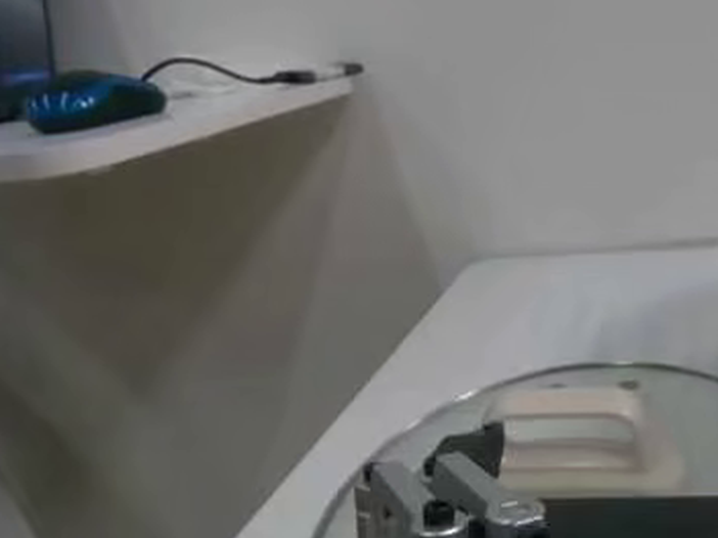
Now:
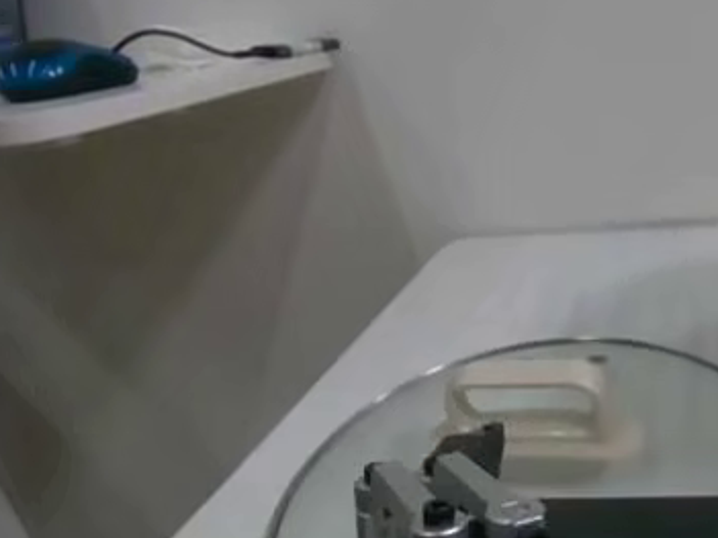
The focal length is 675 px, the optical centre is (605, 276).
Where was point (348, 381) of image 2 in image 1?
[377, 408]
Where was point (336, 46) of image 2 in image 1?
[359, 70]
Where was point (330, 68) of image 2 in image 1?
[352, 92]
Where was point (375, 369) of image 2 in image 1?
[404, 395]
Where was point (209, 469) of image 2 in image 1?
[231, 492]
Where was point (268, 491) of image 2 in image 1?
[302, 523]
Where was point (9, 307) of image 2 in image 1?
[34, 333]
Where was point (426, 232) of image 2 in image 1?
[448, 253]
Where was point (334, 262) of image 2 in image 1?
[356, 285]
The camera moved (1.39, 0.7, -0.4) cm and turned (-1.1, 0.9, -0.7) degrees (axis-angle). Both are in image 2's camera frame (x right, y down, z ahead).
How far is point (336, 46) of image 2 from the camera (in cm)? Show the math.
Same point in image 1: (359, 70)
Lens distortion: small
Corrected for the turn = (359, 70) rotated by (1.1, -0.9, 0.7) degrees = (348, 51)
Shift in x = 348 - 336 = 12 px
Pixels from centre = 348 - 605 = -257 px
Depth = (focal length × move right - pixels from centre × move ahead) / shift = (675 × 1.39 - (-257) × (-0.4)) / 12 = (938.25 - 102.8) / 12 = 835.45 / 12 = 69.6 cm
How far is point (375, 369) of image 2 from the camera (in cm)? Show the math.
Same point in image 1: (404, 395)
Lens distortion: small
Corrected for the turn = (404, 395) rotated by (1.1, -0.9, 0.7) degrees = (392, 380)
Shift in x = 392 - 375 = 17 px
Pixels from centre = 392 - 605 = -213 px
Depth = (focal length × move right - pixels from centre × move ahead) / shift = (675 × 1.39 - (-213) × (-0.4)) / 17 = (938.25 - 85.2) / 17 = 853.05 / 17 = 50.2 cm
